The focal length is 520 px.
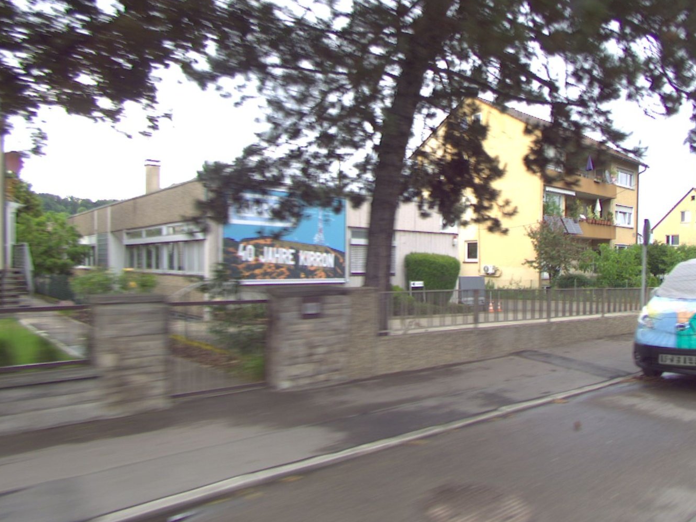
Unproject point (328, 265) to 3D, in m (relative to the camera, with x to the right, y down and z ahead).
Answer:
(-0.74, 0.17, 19.84)

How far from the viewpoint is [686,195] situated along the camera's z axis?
199 ft

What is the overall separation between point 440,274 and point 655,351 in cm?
1473

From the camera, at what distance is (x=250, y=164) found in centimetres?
988

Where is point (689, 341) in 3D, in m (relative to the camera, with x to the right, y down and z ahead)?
(4.41, 1.00, 6.46)

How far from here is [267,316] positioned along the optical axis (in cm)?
628

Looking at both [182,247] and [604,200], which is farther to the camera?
[604,200]

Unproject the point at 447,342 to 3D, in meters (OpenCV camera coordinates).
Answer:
(1.53, 1.20, 7.87)

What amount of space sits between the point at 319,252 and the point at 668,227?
5930cm

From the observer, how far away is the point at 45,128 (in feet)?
33.2

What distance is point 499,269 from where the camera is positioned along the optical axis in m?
31.3

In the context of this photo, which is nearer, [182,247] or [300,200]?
[300,200]

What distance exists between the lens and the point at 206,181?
918 cm

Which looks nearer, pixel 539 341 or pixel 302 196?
pixel 539 341

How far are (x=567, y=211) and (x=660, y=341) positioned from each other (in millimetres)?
28002

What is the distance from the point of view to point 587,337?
34.3 feet

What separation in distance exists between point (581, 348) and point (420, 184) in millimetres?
5267

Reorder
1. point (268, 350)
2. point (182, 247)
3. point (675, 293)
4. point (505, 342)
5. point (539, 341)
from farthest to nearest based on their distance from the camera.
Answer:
point (182, 247)
point (539, 341)
point (505, 342)
point (675, 293)
point (268, 350)

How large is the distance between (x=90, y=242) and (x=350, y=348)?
27453mm

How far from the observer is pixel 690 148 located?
8.37 meters

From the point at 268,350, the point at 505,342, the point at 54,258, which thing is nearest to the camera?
the point at 268,350

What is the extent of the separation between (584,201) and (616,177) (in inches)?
117

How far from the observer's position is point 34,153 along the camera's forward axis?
1022cm
